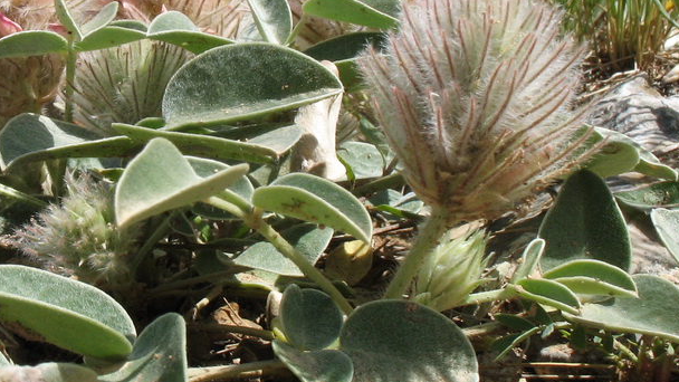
[INFO] the rounded leaf at <41, 305> → the plant stem at <280, 245> length: 5 cm
[INFO] the plant stem at <280, 245> depth estimate: 23 cm
